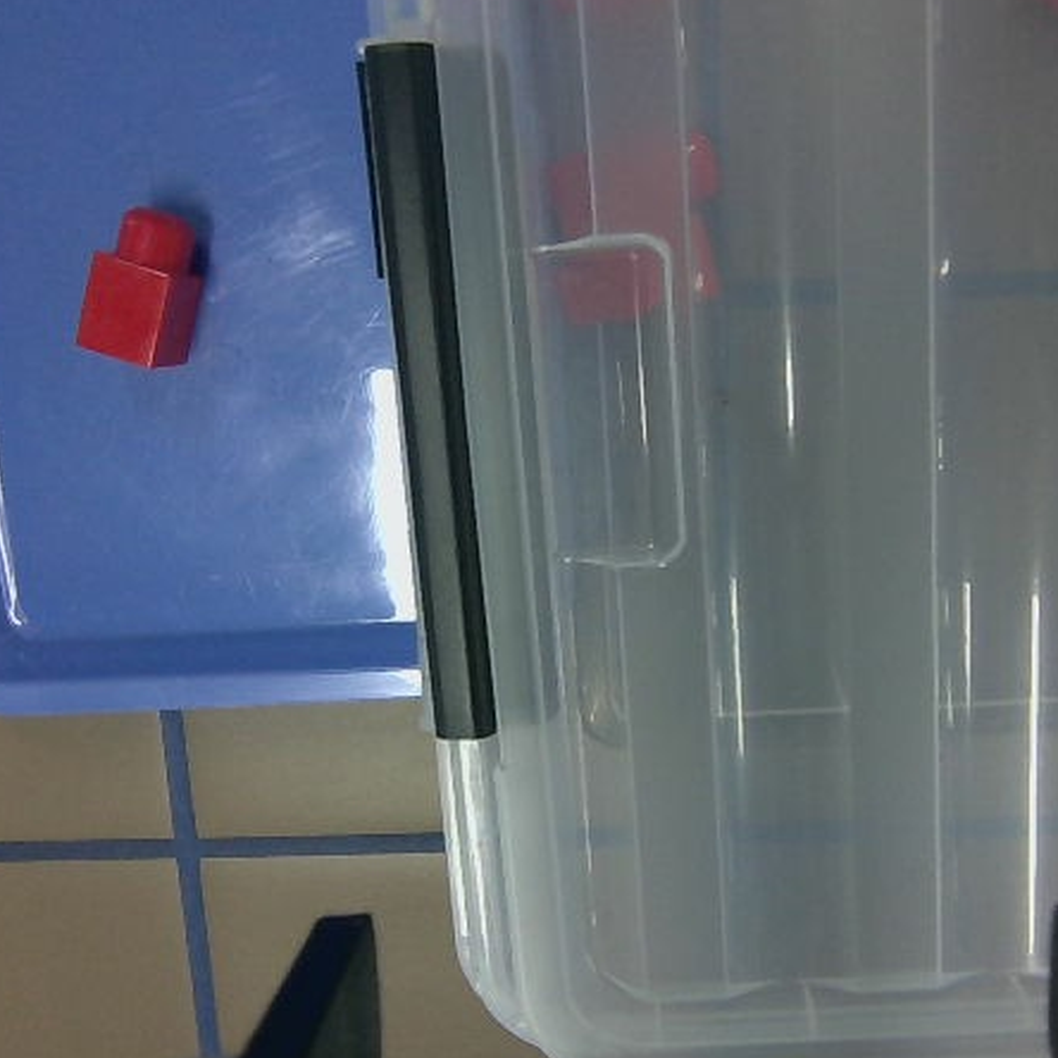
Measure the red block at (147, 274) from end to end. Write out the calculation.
Actual size ≈ 5.6 cm
Edges: (128, 360), (161, 213)
Size in the image = √((161 - 128)² + (360 - 213)²) = 151 px
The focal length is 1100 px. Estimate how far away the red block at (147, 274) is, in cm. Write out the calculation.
Distance = focal length × actual size / size in the image = 1100 × 5.6 / 151 = 40.8 cm
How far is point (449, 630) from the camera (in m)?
0.280
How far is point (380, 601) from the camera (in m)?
0.456
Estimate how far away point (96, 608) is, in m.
0.459
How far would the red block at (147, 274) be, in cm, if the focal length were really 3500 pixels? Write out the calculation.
Distance = focal length × actual size / size in the image = 3500 × 5.6 / 151 = 129.8 cm
